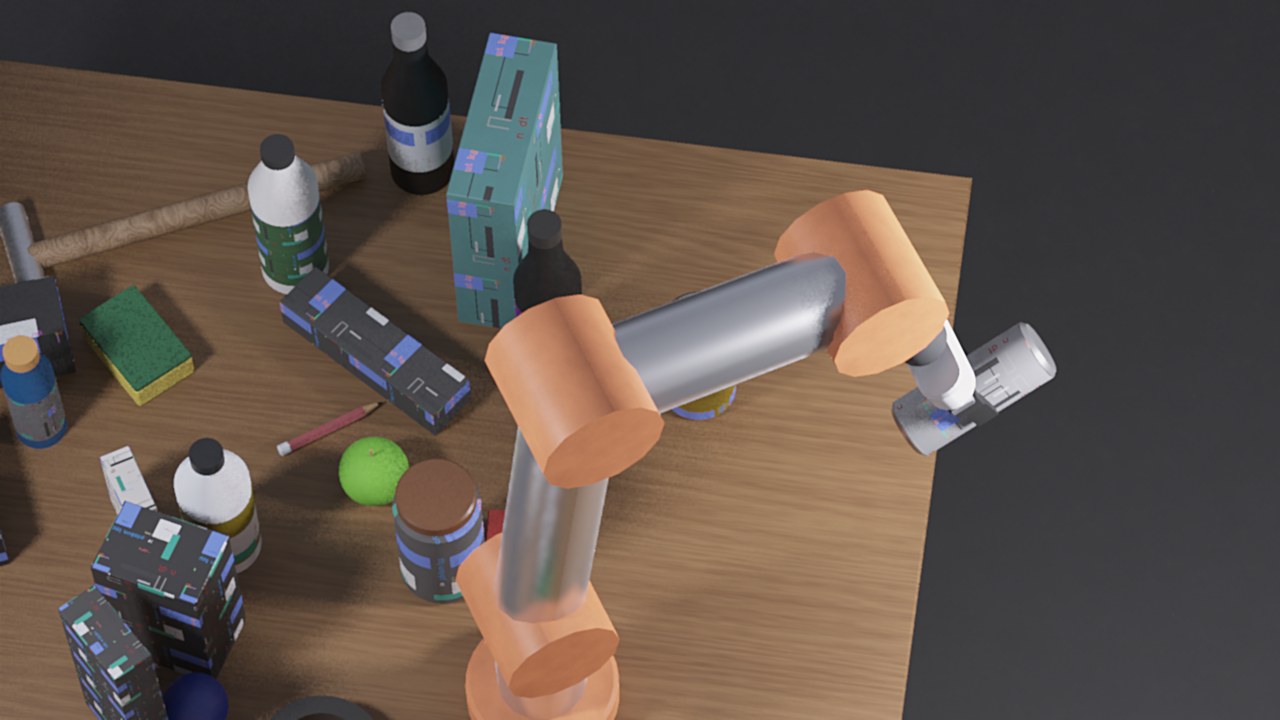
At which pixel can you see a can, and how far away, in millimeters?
[994,380], 3374 millimeters

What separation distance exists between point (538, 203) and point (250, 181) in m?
0.26

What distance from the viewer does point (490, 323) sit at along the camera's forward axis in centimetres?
370.9

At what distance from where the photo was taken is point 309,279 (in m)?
3.70

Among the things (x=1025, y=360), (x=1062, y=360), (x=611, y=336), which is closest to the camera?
(x=611, y=336)

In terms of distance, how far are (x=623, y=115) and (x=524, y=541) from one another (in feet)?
4.75

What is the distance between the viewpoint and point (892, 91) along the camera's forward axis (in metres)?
4.63

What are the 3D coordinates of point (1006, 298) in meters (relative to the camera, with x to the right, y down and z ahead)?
(0.402, -0.067, 4.491)

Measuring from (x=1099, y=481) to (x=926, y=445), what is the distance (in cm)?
101.2

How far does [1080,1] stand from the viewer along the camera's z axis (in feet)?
15.38

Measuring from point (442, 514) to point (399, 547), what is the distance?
0.08m

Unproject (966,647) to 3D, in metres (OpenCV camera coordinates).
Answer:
(0.341, 0.301, 4.280)

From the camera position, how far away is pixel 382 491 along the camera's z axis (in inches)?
141.16

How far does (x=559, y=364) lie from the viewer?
3.06 meters

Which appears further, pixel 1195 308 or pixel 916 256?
pixel 1195 308

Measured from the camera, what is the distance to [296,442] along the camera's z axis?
3646 millimetres

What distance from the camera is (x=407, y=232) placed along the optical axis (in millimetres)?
3766

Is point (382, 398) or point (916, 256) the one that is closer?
point (916, 256)
